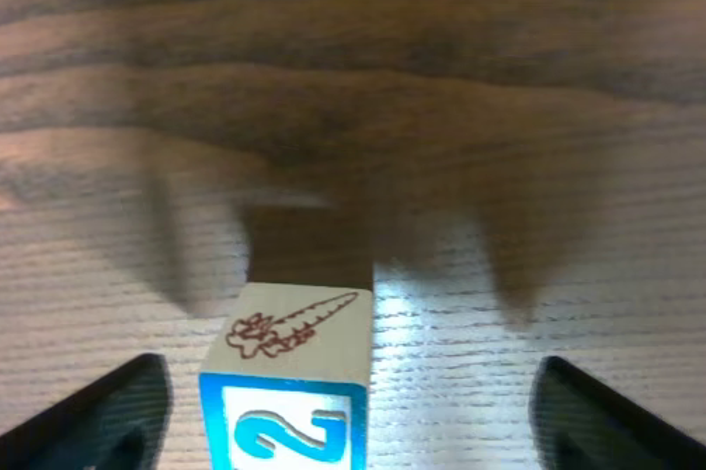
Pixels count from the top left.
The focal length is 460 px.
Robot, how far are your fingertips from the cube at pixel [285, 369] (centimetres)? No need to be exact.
2 centimetres
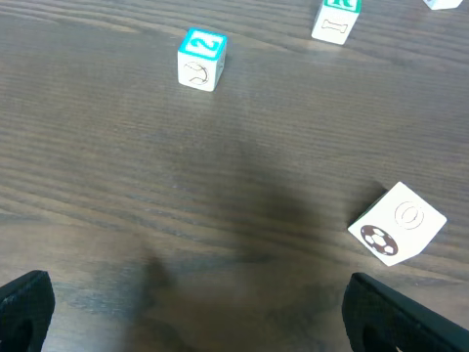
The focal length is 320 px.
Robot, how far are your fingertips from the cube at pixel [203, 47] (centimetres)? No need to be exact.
18 centimetres
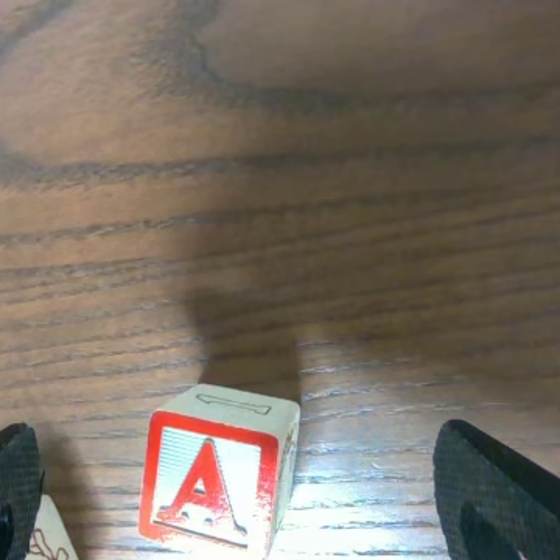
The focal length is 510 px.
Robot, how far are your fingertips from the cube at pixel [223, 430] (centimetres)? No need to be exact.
1 centimetre
